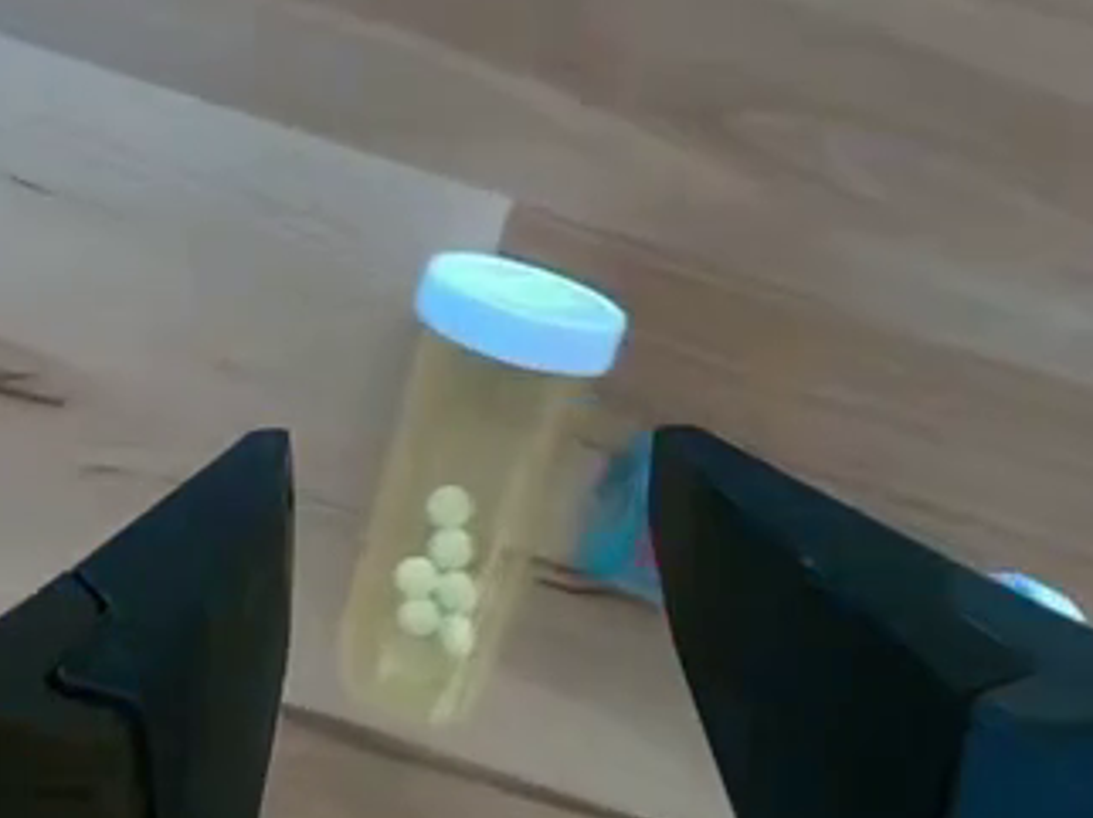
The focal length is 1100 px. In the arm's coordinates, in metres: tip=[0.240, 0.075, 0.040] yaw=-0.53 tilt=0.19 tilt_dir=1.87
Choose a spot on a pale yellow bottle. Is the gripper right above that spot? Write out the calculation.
Pale yellow bottle: pixel (524, 330)
Spot straight below the gripper: (507, 350)
Offset right in the picture ≈ 0.003 m
Offset up in the picture ≈ 0.003 m
Picture right, in the arm's axes = (cos(yaw), sin(yaw)) = (cos(-0.53), sin(-0.53)) = (0.863, -0.506)
Picture up, in the arm's axes = (-sin(yaw), cos(yaw)) = (0.506, 0.863)
Move = offset right × picture right + offset up × picture up = 0.003 × (0.863, -0.506) + 0.003 × (0.506, 0.863) = (0.004, 0.001) m
New position = tip + move = (0.240, 0.075) + (0.004, 0.001) = (0.244, 0.076) m
Length of the move = √(0.004² + 0.001²) = 0.004 m
Lined up (within 0.02 m)? 0.004 < 0.02, so yes
